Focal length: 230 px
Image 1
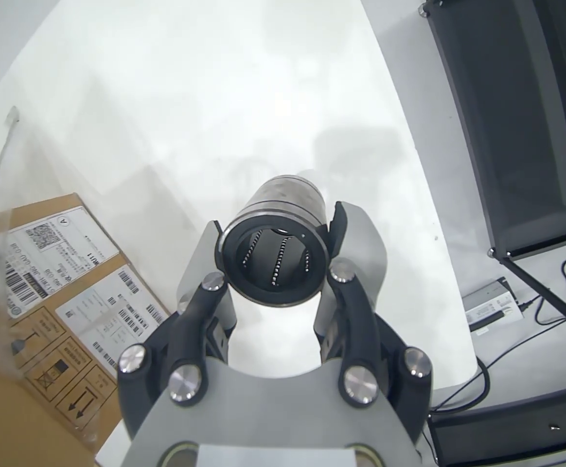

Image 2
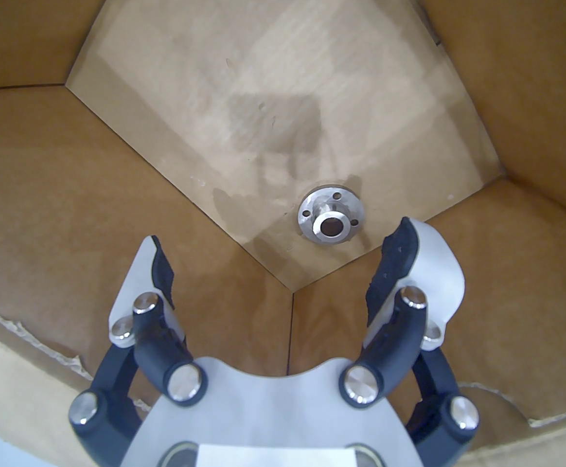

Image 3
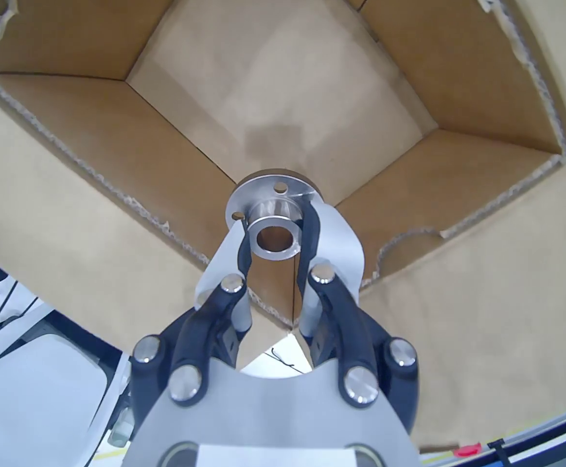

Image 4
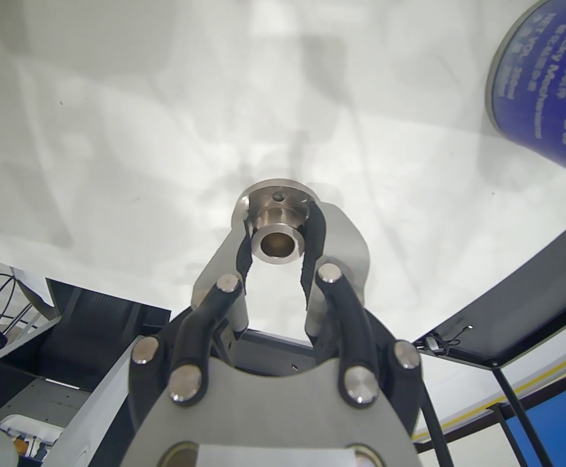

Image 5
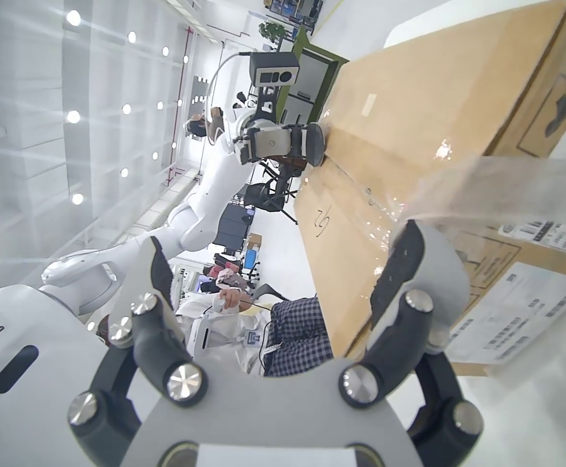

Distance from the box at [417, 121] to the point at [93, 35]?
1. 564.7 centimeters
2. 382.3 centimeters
1.

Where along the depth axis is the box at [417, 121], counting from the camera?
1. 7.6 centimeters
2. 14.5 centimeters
2.

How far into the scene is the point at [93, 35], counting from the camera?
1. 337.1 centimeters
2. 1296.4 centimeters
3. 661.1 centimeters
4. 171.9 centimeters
1.

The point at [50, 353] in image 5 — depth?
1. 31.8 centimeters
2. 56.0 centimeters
1.

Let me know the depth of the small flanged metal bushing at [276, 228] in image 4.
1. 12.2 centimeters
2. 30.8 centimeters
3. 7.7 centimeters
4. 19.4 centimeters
1.

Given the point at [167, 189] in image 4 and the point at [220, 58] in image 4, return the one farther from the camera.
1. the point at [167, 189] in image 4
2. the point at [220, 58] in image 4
1.

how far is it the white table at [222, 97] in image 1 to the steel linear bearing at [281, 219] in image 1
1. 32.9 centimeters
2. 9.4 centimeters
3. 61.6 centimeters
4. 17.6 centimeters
4.

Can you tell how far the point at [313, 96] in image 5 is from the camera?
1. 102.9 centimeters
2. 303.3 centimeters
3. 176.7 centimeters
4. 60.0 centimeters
3.

